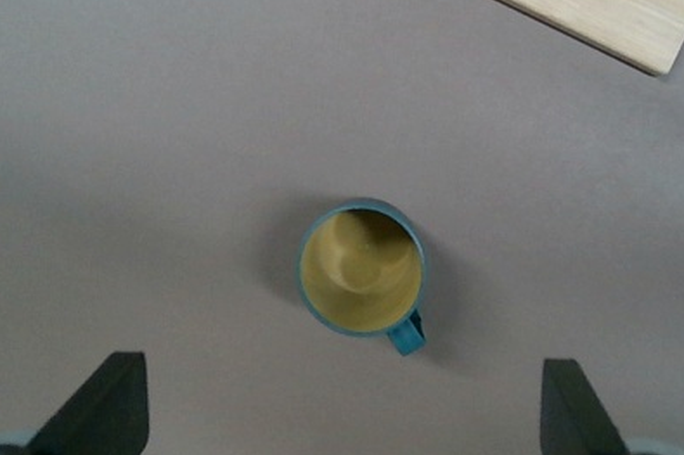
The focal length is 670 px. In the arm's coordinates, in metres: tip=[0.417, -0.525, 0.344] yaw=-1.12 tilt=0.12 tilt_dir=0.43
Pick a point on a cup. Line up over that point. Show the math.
Cup: at (361, 255)
Where the gripper would land: (375, 236)
Gap right in the picture ≈ -0.011 m
Gap up in the picture ≈ -0.014 m
Picture right, in the arm's axes = (cos(yaw), sin(yaw)) = (cos(-1.12), sin(-1.12)) = (0.436, -0.900)
Picture up, in the arm's axes = (-sin(yaw), cos(yaw)) = (0.900, 0.436)
Move = gap right × picture right + gap up × picture up = -0.011 × (0.436, -0.900) + (-0.014) × (0.900, 0.436) = (-0.017, 0.004) m
New position = tip + move = (0.417, -0.525) + (-0.017, 0.004) = (0.400, -0.521) m
Length of the move = √((-0.017)² + 0.004²) = 0.017 m
Lined up before moving (within 0.02 m)? 0.017 < 0.02, so yes
